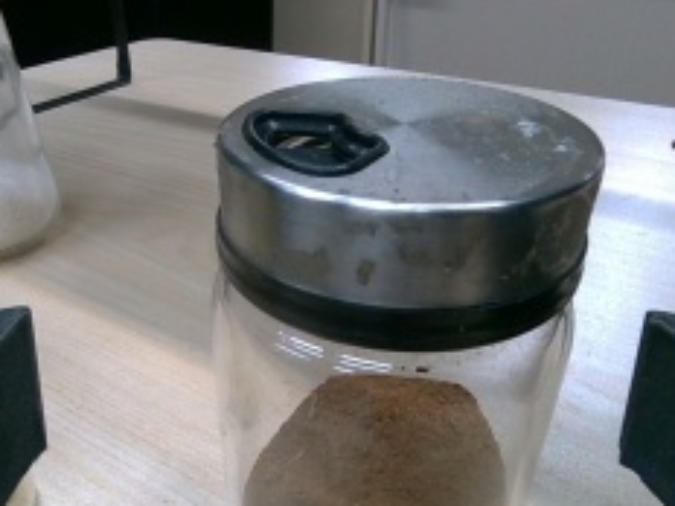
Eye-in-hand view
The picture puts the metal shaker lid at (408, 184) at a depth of 8 cm.
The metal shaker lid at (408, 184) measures 5 cm across.
